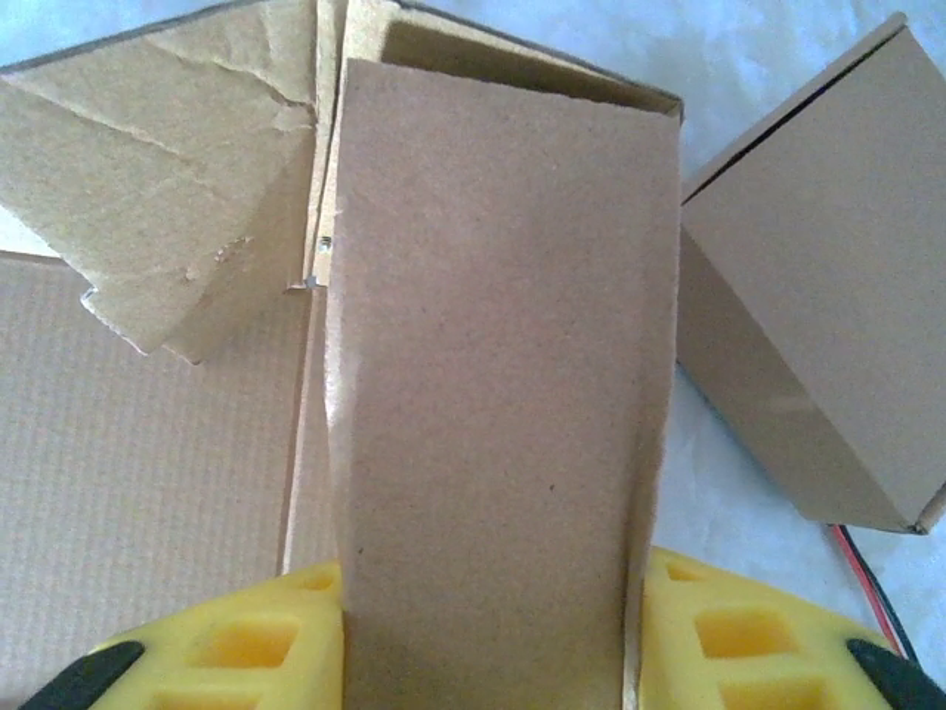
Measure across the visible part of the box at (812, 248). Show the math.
Real span ≈ 17.7 cm
Edges: (812, 82), (812, 516)
Span in pixels = 516 − 82 = 434 px
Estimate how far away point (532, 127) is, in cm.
7.7
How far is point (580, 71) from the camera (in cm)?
8.3
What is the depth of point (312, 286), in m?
0.214
